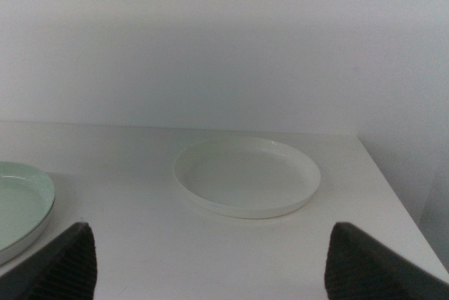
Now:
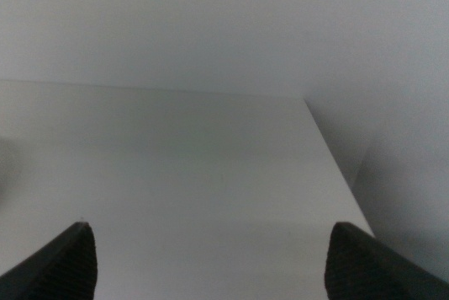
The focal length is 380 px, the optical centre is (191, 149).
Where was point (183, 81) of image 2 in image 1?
[231, 121]
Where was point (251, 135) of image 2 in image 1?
[304, 170]
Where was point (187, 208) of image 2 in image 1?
[241, 241]
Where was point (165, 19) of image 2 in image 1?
[213, 62]
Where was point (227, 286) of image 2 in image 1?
out of view
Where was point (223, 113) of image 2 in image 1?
[273, 150]
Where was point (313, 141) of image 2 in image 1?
[370, 177]
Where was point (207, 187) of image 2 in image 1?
[260, 221]
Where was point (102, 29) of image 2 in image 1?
[154, 74]
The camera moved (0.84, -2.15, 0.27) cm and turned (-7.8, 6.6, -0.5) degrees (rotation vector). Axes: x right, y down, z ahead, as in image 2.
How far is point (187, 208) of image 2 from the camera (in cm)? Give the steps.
In image 1: (241, 241)
Lens distortion: small
Without the rotation = (241, 241) rotated by (7.8, -6.6, 0.5) degrees = (196, 187)
Disparity in y = 187 − 208 = -21 px
Pixels from centre = 187 − 149 = 38 px
Depth = (focal length × move down − pixels from centre × move ahead) ÷ disparity = (380 × (-2.15) − 38 × 0.27) ÷ (-21) = (-817 − 10.26) ÷ (-21) = -827.26 ÷ (-21) = 39.4 cm
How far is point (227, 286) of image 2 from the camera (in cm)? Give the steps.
In image 1: out of view, so can't triangulate
Estimated depth ≈ 32.8 cm
